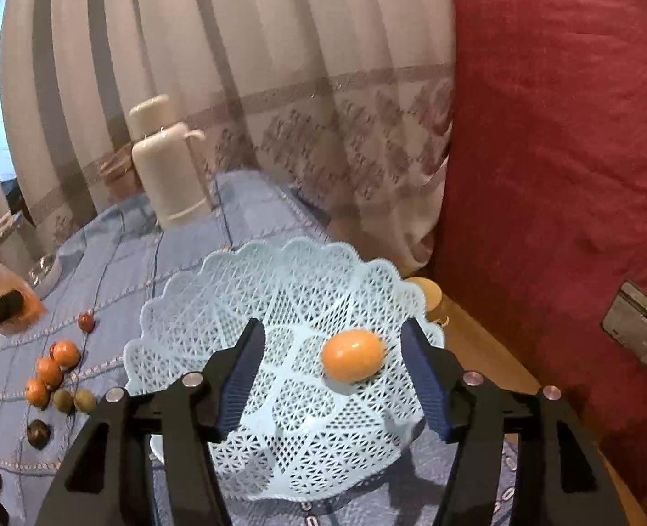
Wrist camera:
Please estimate how far pixel (255, 225) lies from pixel (458, 173).
A. 16.0 inches
B. 32.0 inches
B. 32.0 inches
How far does pixel (458, 173) lie from the point of view of this shot?
A. 14.1 inches
B. 35.5 inches
C. 22.4 inches
D. 56.5 inches
B. 35.5 inches
How far away does pixel (210, 229) sit from the point where this was shot?
A. 17.0 inches
B. 9.9 inches
C. 29.4 inches
A. 17.0 inches
What's the range from the camera to pixel (98, 221)?
A. 10.7 inches
B. 20.6 inches
B. 20.6 inches
Which is farther out, pixel (496, 460) or pixel (356, 162)?
A. pixel (356, 162)
B. pixel (496, 460)
A. pixel (356, 162)
Pick the farther one: pixel (255, 225) or pixel (511, 353).
A. pixel (255, 225)
B. pixel (511, 353)
B. pixel (511, 353)
